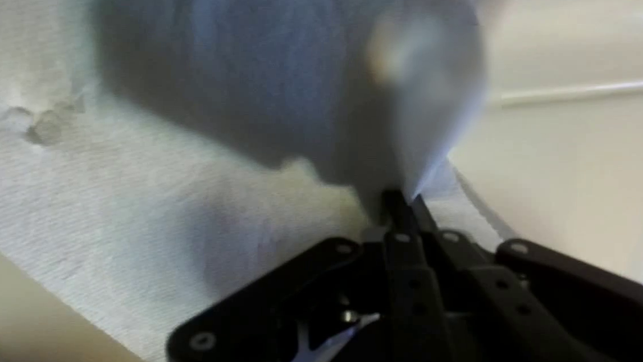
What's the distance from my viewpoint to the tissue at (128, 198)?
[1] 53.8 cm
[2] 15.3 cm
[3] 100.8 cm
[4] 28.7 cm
[2]
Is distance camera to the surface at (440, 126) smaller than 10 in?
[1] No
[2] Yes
[2]
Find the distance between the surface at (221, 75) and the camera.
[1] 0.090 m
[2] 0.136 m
[2]
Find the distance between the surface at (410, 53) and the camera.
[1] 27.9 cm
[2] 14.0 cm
[2]
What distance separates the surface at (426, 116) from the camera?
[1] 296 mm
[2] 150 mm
[2]
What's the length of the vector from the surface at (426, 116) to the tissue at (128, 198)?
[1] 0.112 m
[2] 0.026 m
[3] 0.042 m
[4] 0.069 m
[1]
